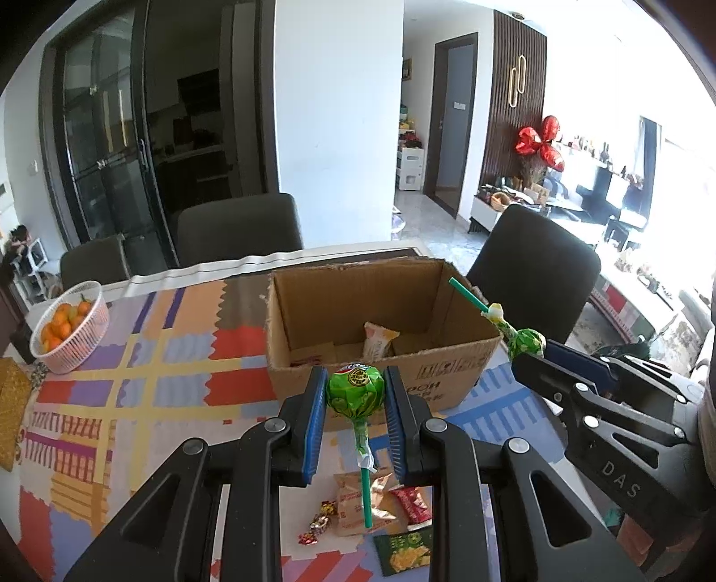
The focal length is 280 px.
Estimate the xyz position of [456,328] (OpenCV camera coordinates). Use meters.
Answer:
(0.137, 0.032, 0.352)

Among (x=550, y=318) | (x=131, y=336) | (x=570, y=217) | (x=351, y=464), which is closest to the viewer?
(x=351, y=464)

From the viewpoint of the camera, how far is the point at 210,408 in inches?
13.19

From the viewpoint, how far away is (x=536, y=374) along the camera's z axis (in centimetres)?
12.1

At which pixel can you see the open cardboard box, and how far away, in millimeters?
[295,381], 230 millimeters

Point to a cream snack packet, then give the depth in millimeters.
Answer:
[378, 338], 385 millimeters

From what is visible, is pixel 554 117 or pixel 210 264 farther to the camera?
pixel 554 117

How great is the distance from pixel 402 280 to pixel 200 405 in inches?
13.40

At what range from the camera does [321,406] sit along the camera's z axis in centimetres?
9.9

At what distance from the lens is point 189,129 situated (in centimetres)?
245.8

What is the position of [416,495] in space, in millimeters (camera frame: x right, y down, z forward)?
(68, 210, 244)

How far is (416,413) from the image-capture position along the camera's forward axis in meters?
0.087

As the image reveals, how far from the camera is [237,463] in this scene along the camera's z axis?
5.9 cm

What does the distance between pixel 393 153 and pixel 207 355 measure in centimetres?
128.7

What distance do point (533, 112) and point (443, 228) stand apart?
5.225 feet

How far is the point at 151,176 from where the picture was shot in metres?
1.085

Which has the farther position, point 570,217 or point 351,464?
point 570,217

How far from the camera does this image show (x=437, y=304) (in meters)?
0.393

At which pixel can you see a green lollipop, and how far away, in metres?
(356, 393), 0.106 metres

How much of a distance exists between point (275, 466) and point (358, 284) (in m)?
0.301
